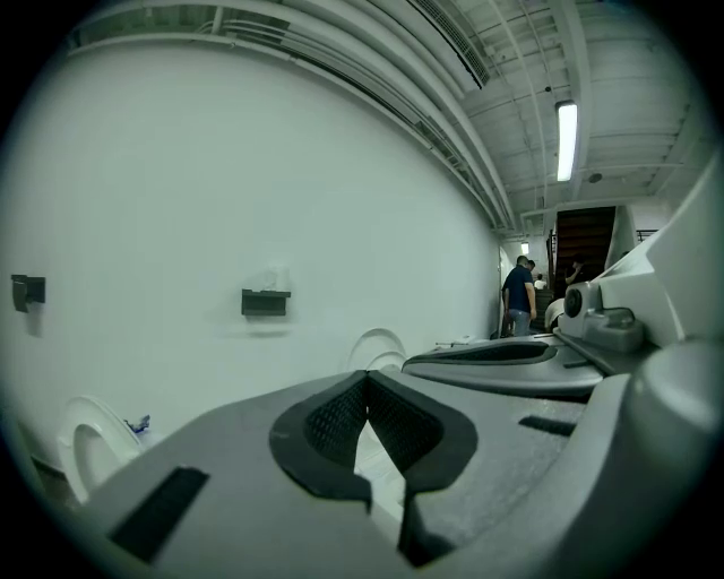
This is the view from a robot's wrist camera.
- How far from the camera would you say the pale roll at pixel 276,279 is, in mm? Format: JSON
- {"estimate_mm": 571}
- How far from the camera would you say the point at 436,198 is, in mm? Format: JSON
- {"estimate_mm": 1455}
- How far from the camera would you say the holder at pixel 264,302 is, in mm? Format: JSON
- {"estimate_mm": 618}
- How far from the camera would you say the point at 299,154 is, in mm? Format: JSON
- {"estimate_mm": 686}
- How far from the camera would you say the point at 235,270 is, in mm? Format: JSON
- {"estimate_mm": 560}
